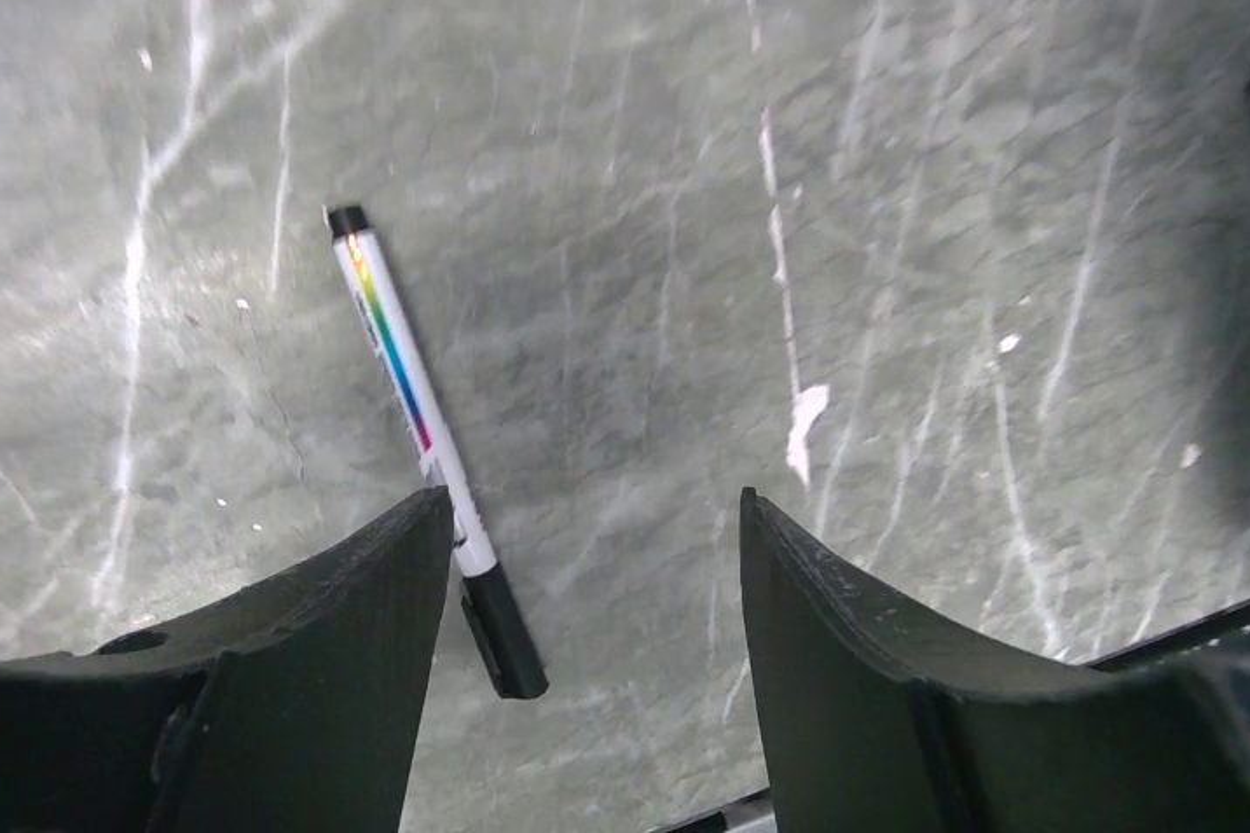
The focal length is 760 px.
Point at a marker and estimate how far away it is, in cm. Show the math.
Position in the image: (512, 659)
Edges: (337, 208), (526, 698)
Size in the image = sqrt((526 - 337)^2 + (698 - 208)^2) = 525 px
True size ≈ 14.4 cm
Depth = focal length * true size / size in the image = 760 * 14.4 / 525 = 20.8 cm
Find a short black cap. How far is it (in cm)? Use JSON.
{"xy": [348, 217], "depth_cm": 18.8}
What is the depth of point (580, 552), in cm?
22.2
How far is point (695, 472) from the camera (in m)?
0.230
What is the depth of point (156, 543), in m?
0.187
